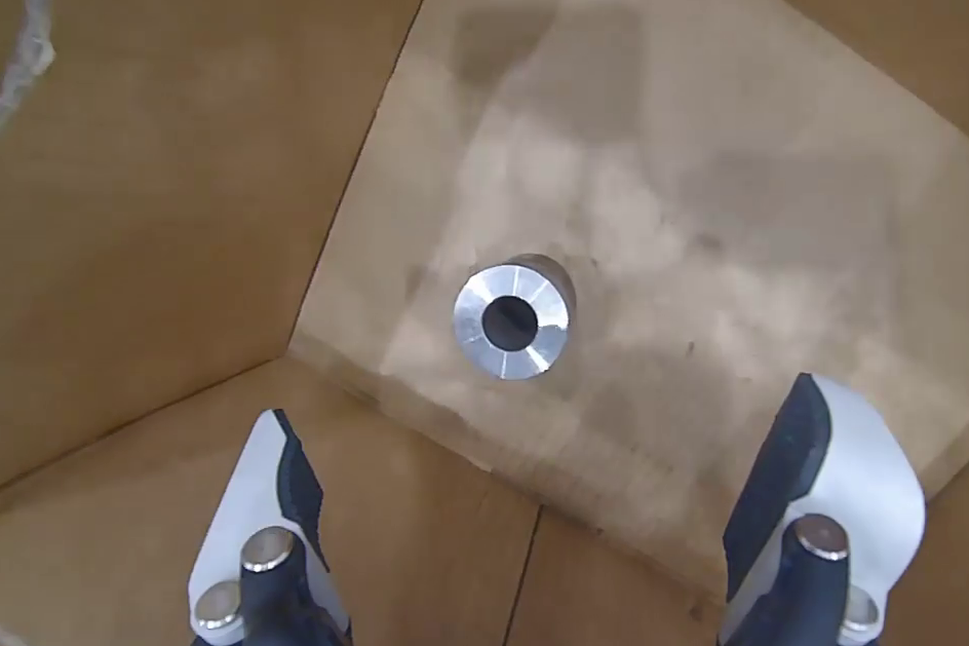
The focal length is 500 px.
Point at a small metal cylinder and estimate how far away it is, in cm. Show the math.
Location: (513, 321)
Edges: (513, 258), (513, 379)
Size in the image = 379 - 258 = 121 px
True size ≈ 4.1 cm
Distance = focal length × true size / size in the image = 500 × 4.1 / 121 = 16.9 cm
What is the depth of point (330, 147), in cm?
18.7
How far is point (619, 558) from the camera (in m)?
0.239
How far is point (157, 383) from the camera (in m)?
0.166
